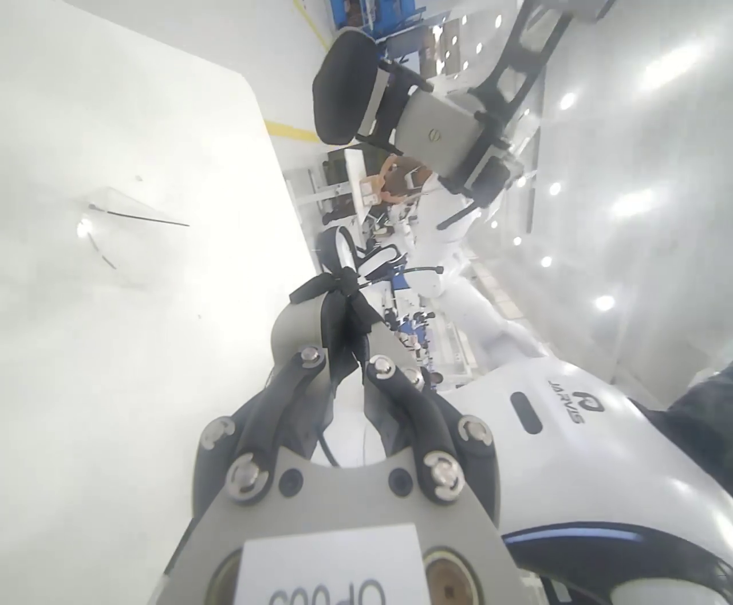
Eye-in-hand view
Q1. please estimate depth for the spot at pixel [551, 388]
Give it in cm.
A1. 38 centimetres

Q2. Distance of the spot at pixel [343, 83] from the lens? Give it in cm.
A2. 15 centimetres

Q3. I'm wondering how far the spot at pixel [559, 213] is from the spot at pixel [343, 83]. Give it in cm.
A3. 605 centimetres

